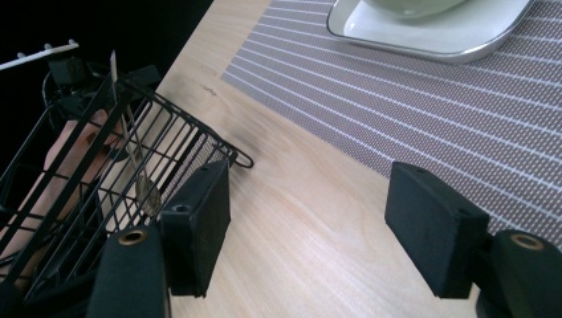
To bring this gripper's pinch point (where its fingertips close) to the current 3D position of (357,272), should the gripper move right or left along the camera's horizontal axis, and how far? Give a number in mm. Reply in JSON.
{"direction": "right", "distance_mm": 39}

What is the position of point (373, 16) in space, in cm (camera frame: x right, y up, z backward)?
(8.0, 12.4, -24.9)

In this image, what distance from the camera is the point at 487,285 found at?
64 millimetres

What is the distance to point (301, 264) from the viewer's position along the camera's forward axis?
0.682ft

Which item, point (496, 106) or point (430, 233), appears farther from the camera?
point (496, 106)

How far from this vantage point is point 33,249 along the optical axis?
0.626 feet

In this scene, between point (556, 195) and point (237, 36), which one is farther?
point (237, 36)

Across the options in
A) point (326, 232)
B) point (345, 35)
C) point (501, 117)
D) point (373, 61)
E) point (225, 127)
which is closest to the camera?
point (501, 117)

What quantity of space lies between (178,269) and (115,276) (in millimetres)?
17

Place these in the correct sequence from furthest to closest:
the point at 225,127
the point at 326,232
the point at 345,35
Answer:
the point at 225,127
the point at 345,35
the point at 326,232

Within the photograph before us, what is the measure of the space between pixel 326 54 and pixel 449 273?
9.49 inches

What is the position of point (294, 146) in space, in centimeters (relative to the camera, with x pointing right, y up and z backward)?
(1.3, 1.1, -25.6)

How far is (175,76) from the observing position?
1.629ft

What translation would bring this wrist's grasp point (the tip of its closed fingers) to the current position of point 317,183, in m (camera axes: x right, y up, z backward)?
(0.020, -0.013, -0.113)

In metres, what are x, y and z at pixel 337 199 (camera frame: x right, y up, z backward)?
(0.041, -0.029, -0.209)

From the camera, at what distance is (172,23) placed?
0.877 meters

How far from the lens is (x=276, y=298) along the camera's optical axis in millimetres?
210

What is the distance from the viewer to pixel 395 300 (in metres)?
0.162

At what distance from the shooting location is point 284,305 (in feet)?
0.668

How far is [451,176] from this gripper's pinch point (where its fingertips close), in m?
0.106

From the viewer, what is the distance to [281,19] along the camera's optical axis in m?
0.349

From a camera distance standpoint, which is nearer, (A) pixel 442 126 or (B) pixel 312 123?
(A) pixel 442 126

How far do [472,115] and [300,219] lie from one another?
0.134 m

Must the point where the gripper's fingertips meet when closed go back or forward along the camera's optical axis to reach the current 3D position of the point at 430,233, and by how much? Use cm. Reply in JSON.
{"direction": "back", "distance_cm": 3.5}

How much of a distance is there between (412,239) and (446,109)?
0.131 m

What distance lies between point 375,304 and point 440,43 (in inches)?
7.04

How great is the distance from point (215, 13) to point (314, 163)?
1.263 feet
